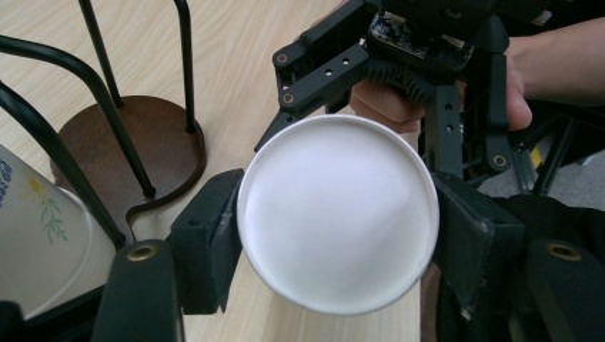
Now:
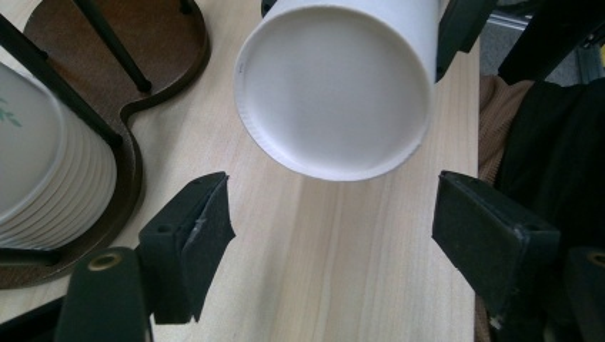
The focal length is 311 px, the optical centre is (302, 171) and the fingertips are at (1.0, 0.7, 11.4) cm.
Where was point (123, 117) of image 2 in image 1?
[127, 217]
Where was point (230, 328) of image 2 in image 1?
out of view
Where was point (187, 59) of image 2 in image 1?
[188, 169]
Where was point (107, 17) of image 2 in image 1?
[129, 132]
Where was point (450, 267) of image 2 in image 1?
out of view
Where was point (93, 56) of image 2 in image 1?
[109, 164]
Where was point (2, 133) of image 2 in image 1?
[54, 247]
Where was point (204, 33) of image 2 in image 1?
[203, 148]
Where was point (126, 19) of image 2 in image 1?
[141, 134]
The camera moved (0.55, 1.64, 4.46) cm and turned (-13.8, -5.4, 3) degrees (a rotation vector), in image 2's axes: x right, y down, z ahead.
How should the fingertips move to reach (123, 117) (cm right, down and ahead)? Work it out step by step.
In image 1: (127, 217)
Lens distortion: small
With the camera's turn undone = (127, 217) rotated by (13.8, 5.4, -3) degrees = (166, 149)
Parallax in x = 166 - 123 = 43 px
Pixels from centre = 166 - 302 = -136 px
Depth = (focal length * move right - pixels from centre * move ahead) / parallax = (311 * 0.55 - (-136) * 4.46) / 43 = (171.05 - (-606.56)) / 43 = 777.61 / 43 = 18.1 cm
Right of the camera = (x - centre x) * depth / focal length = (123 - 302) * 18.1 / 311 = -10.4 cm
Down from the camera = (y - centre y) * depth / focal length = (117 - 171) * 18.1 / 311 = -3.1 cm
From the fingertips = (right, down, depth) - fingertips = (-10.4, -3.1, 18.1) - (1.0, 0.7, 11.4) = (-11.4, -3.8, 6.7) cm
If I closed now, would that point be between the fingertips? no
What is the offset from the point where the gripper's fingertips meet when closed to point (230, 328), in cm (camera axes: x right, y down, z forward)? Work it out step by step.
In image 1: out of view, so can't triangulate
Depth ≈ 15.5 cm
Right of the camera = (x - centre x) * depth / focal length = (230 - 302) * 15.5 / 311 = -3.6 cm
Down from the camera = (y - centre y) * depth / focal length = (328 - 171) * 15.5 / 311 = 7.8 cm
From the fingertips = (right, down, depth) - fingertips = (-3.6, 7.8, 15.5) - (1.0, 0.7, 11.4) = (-4.6, 7.1, 4.1) cm
If I closed now, would that point be between the fingertips? no
